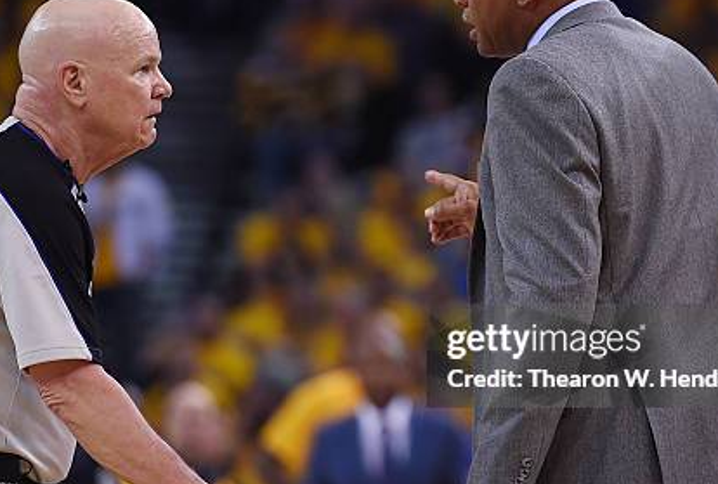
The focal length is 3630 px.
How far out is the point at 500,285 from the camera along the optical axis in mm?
7612

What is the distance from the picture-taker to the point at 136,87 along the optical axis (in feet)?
27.2

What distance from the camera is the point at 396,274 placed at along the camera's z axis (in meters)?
24.5

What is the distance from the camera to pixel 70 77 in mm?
8198

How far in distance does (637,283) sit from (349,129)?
20808 mm

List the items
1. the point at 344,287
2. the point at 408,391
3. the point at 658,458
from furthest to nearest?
the point at 344,287, the point at 408,391, the point at 658,458

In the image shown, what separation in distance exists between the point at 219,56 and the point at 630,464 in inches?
940

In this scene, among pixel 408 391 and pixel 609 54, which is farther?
pixel 408 391

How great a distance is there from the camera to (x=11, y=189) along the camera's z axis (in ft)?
25.9

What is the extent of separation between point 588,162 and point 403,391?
10393 millimetres

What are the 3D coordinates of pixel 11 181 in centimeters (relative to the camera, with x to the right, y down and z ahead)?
(-76, -13, 792)

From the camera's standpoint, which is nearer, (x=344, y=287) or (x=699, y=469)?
(x=699, y=469)

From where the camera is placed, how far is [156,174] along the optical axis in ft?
95.4

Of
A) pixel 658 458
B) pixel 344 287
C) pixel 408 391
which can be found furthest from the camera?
pixel 344 287

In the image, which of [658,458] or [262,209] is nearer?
[658,458]

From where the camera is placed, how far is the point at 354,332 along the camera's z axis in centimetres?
2070

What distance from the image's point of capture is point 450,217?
8385 millimetres

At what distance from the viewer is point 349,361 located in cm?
2045

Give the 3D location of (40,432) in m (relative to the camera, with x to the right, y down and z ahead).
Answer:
(-0.70, 0.42, 8.03)

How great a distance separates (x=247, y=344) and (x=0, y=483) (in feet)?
53.1

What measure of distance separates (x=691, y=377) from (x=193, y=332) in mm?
16769

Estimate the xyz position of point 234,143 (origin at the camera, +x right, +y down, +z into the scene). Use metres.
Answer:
(-1.03, -0.82, 30.15)

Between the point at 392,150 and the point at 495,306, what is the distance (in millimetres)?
20685
